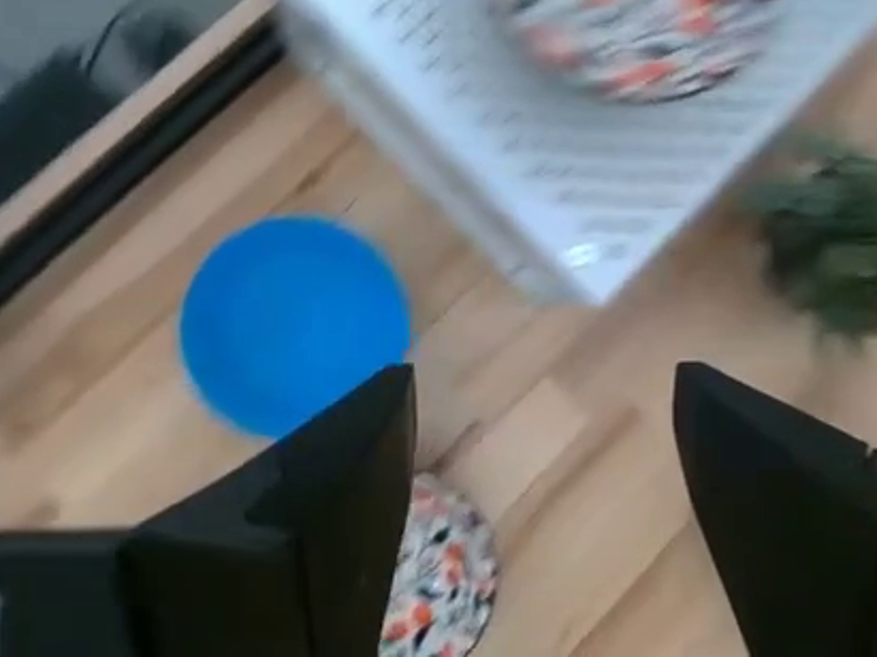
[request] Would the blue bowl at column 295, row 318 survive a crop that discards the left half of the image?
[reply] no
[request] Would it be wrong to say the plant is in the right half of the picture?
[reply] no
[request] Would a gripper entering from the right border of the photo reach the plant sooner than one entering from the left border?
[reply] yes
